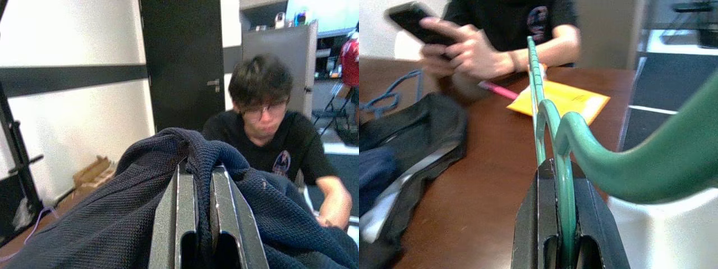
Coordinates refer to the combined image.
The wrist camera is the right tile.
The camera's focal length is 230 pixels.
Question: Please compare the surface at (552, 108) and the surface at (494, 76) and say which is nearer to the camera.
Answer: The surface at (552, 108).

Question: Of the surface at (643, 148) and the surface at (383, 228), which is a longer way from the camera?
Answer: The surface at (383, 228).

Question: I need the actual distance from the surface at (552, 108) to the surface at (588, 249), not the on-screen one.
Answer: 2.0in.

